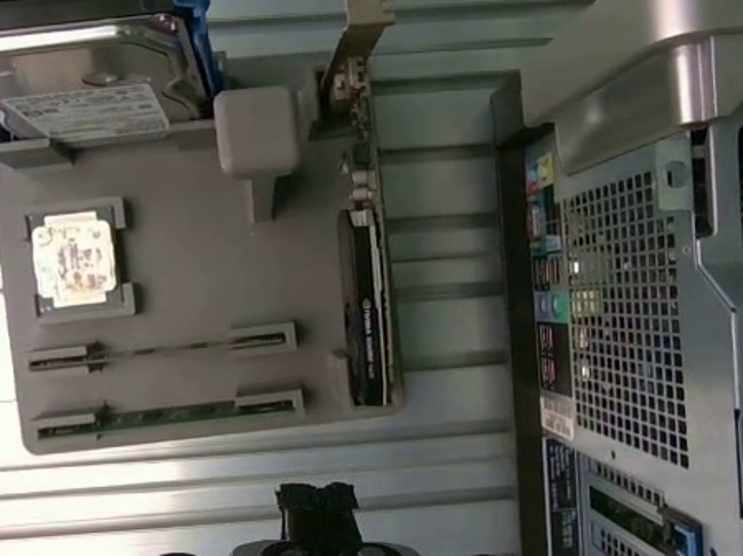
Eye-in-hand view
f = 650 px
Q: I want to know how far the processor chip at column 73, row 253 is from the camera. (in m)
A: Maybe 0.349 metres.
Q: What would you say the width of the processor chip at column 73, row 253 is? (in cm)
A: Looks like 4.5 centimetres.
